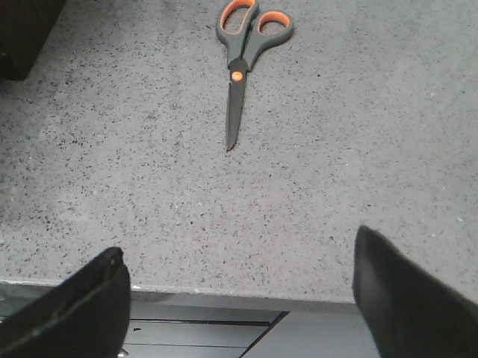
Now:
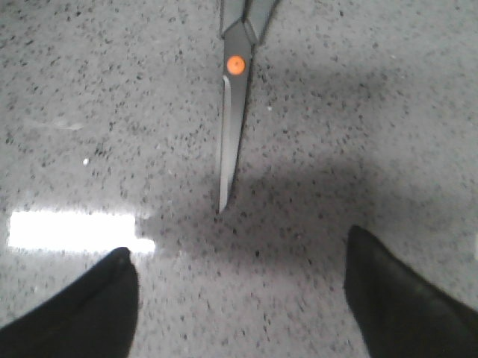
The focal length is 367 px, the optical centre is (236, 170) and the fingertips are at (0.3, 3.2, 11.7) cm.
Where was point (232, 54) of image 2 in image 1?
[234, 70]
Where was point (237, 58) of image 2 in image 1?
[237, 72]
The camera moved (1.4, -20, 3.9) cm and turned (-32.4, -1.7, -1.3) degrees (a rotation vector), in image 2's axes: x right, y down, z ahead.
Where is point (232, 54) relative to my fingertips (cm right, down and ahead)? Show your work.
Same point in image 1: (234, 70)
Lens distortion: small
With the camera's turn undone = (234, 70) rotated by (32.4, 1.7, 1.3) degrees = (253, -233)
Parallax in y = -233 - 54 = -287 px
Pixels from centre = -233 - 170 = -403 px
Depth = (focal length * move down - pixels from centre * move ahead) / parallax = (367 * (-20) - (-403) * 3.9) / (-287) = (-7340 - (-1571.7)) / (-287) = -5768.3 / (-287) = 20.1 cm
Right of the camera = (x - centre x) * depth / focal length = (232 - 236) * 20.1 / 367 = -0.2 cm
Down from the camera = (y - centre y) * depth / focal length = (54 - 170) * 20.1 / 367 = -6.4 cm
Offset = (right, down, depth) - fingertips = (-0.2, -6.4, 20.1) - (0.3, 3.2, 11.7) = (-0.5, -9.6, 8.4) cm
Between the fingers? no
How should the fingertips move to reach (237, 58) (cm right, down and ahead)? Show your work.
Same point in image 1: (237, 72)
Lens distortion: small
With the camera's turn undone = (237, 72) rotated by (32.4, 1.7, 1.3) degrees = (257, -228)
Parallax in y = -228 - 58 = -286 px
Pixels from centre = -228 - 170 = -398 px
Depth = (focal length * move down - pixels from centre * move ahead) / parallax = (367 * (-20) - (-398) * 3.9) / (-286) = (-7340 - (-1552.2)) / (-286) = -5787.8 / (-286) = 20.2 cm
Right of the camera = (x - centre x) * depth / focal length = (237 - 236) * 20.2 / 367 = 0.1 cm
Down from the camera = (y - centre y) * depth / focal length = (58 - 170) * 20.2 / 367 = -6.2 cm
Offset = (right, down, depth) - fingertips = (0.1, -6.2, 20.2) - (0.3, 3.2, 11.7) = (-0.2, -9.4, 8.5) cm
Between the fingers? no
